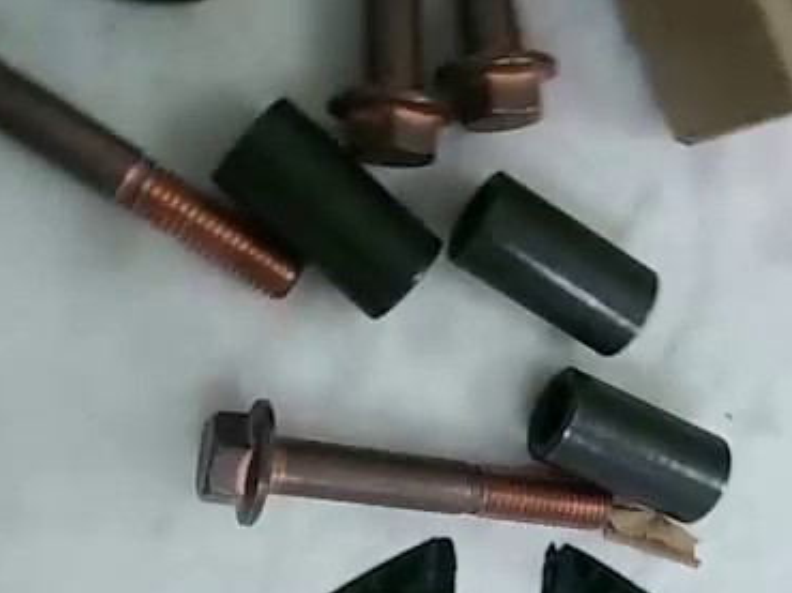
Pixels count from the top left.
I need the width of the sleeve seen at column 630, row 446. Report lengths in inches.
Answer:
Approximately 0.7in.
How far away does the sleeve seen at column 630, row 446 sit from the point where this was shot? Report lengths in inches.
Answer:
6.9in from the camera.
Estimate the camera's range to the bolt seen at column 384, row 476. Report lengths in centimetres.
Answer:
It's roughly 16.8cm from the lens.
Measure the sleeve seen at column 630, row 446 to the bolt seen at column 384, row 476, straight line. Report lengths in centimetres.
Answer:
I'd say 4.5cm.
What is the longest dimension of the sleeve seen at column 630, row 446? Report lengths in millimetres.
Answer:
Roughly 39mm.
